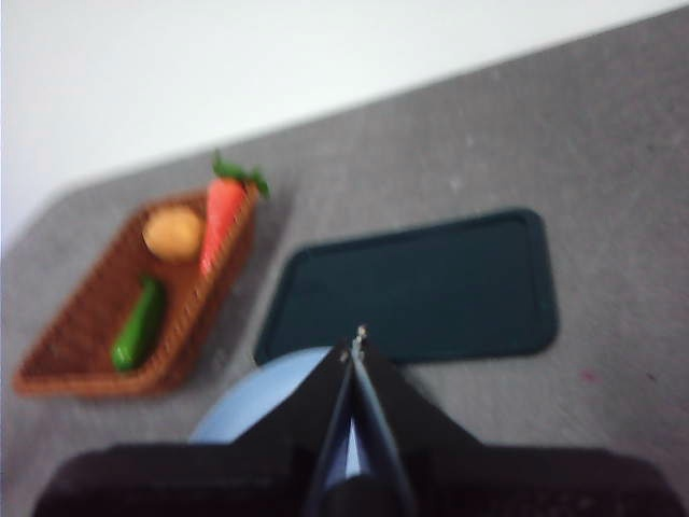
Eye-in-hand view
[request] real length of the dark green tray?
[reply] about 0.266 m
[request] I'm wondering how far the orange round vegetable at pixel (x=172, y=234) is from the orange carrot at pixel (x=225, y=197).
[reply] about 0.076 m
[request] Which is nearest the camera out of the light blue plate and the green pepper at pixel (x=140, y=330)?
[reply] the light blue plate
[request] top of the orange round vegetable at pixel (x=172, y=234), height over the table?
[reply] about 0.071 m
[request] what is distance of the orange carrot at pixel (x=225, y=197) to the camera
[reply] about 0.548 m
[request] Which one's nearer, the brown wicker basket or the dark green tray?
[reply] the dark green tray
